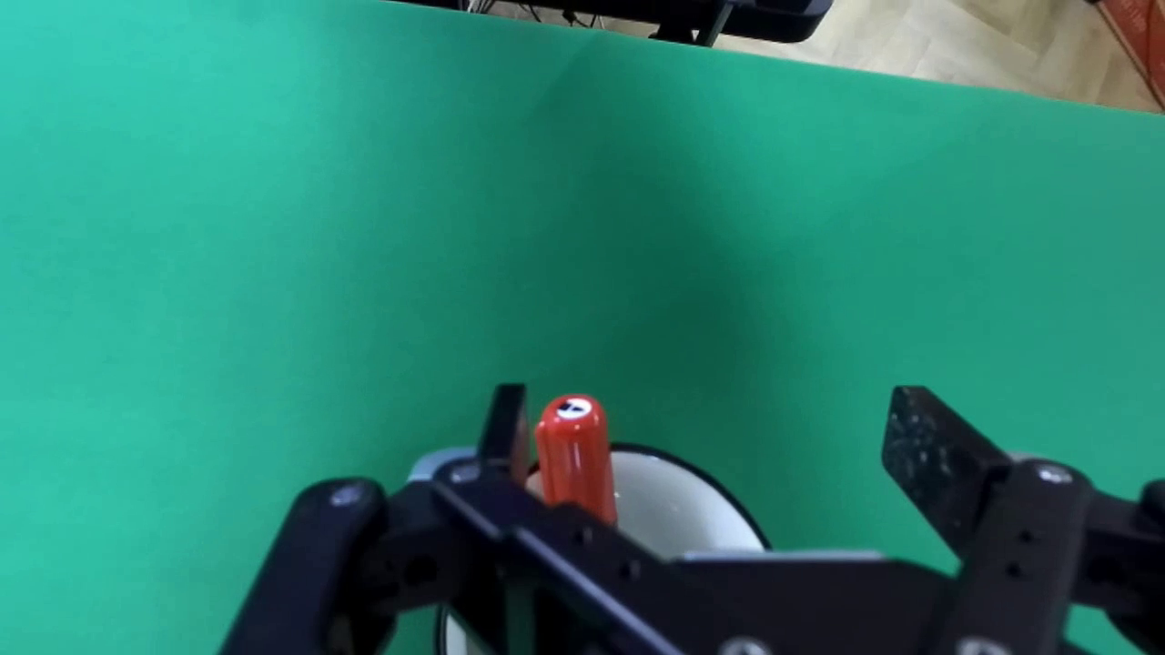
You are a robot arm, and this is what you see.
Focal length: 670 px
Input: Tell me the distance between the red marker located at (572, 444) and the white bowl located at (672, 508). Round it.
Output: 0.04 meters.
